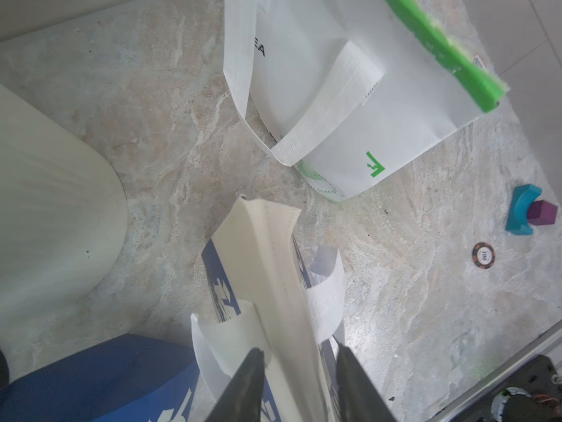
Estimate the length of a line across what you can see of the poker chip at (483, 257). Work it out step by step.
True size ≈ 4.0 cm
Edge pixels: (483, 242), (483, 268)
Size in the image = 268 - 242 = 26 px
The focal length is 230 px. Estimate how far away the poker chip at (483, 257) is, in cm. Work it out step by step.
Depth = focal length · true size / size in the image = 230 · 4.0 / 26 = 35.4 cm
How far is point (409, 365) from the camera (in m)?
0.351
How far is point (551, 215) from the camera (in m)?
0.377
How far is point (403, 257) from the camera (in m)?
0.364
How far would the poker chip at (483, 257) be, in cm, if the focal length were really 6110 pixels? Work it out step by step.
Depth = focal length · true size / size in the image = 6110 · 4.0 / 26 = 940.0 cm
